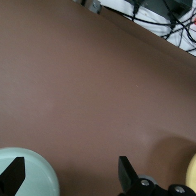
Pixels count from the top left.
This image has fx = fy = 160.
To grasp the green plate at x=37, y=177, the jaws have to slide left.
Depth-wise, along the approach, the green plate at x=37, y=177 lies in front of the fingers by 12 centimetres.
